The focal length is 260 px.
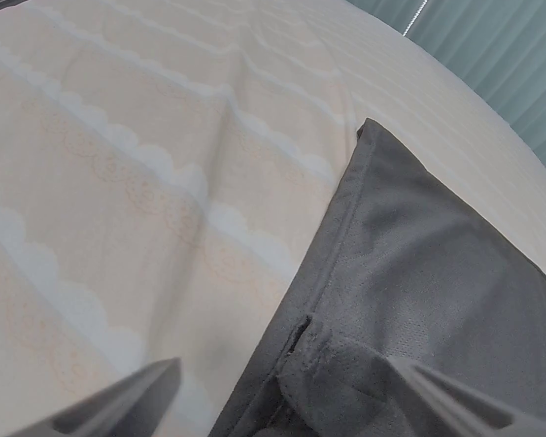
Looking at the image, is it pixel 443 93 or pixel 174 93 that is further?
pixel 443 93

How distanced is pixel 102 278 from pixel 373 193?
0.163 meters

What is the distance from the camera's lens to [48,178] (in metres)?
0.109

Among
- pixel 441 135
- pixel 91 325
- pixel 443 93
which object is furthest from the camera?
pixel 443 93

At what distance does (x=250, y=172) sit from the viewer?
0.154 meters

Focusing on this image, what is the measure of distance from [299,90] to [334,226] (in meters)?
0.152

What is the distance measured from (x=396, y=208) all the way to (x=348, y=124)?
3.76 inches

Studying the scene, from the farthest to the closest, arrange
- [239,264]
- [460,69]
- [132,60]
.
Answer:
[460,69], [132,60], [239,264]

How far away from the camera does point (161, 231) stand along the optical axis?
11.4 centimetres

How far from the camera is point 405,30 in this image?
1.098 metres

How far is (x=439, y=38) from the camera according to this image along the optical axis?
40.44 inches

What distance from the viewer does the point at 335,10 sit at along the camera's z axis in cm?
62.5

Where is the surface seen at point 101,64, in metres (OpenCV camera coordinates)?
(-0.141, -0.129, 0.172)

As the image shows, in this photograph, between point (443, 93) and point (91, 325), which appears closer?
point (91, 325)

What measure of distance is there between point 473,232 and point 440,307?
107 mm

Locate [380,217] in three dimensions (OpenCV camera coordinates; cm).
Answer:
(6.9, -0.2, 15.7)

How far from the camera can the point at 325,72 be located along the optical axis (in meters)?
0.273

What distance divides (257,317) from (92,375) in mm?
73

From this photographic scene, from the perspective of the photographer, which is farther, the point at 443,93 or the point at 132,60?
the point at 443,93

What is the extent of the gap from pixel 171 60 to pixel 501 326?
35.4 cm

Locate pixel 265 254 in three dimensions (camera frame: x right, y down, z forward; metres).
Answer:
(-0.004, 0.018, 0.128)

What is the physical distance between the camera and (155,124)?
0.150 meters

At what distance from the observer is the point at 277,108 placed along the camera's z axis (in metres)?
0.200
